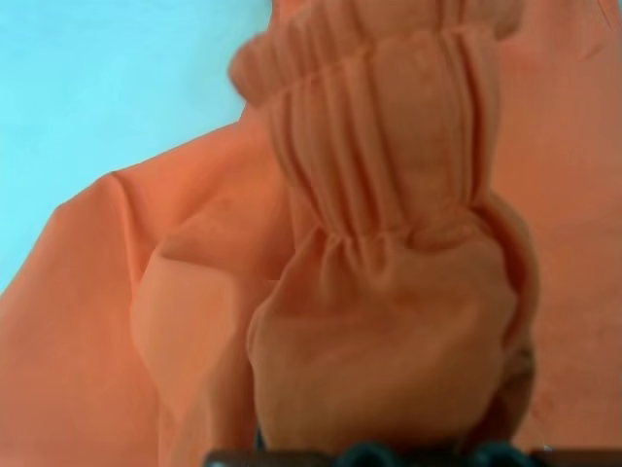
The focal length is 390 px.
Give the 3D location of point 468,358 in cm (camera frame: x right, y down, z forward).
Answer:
(3.6, 2.9, 8.7)

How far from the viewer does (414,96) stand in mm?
95

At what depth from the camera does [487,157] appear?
0.339 feet

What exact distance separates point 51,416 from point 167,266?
0.061 metres

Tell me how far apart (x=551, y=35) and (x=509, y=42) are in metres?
0.021

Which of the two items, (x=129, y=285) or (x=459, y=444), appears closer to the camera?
(x=459, y=444)

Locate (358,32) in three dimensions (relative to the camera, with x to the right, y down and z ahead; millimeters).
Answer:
(12, -51, 97)

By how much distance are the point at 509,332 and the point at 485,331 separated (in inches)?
0.75

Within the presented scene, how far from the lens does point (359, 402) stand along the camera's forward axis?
8.4 centimetres

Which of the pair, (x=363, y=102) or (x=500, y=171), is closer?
(x=363, y=102)

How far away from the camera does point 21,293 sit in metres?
0.128

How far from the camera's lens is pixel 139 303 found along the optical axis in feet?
0.420

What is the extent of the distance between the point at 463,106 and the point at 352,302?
2.22 inches

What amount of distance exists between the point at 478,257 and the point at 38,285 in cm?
13.9

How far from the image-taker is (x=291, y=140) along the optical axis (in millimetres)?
107

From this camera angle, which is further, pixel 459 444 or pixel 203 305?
pixel 203 305

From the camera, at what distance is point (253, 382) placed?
104 mm

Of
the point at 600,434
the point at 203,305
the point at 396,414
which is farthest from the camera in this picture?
the point at 600,434

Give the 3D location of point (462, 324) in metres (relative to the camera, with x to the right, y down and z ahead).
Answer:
(0.035, 0.021, 0.088)

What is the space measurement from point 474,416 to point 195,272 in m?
0.089

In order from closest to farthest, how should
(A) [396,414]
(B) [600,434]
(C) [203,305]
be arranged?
(A) [396,414]
(C) [203,305]
(B) [600,434]

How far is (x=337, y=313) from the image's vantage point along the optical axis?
0.095 m

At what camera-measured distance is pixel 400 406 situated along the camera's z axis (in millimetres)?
83
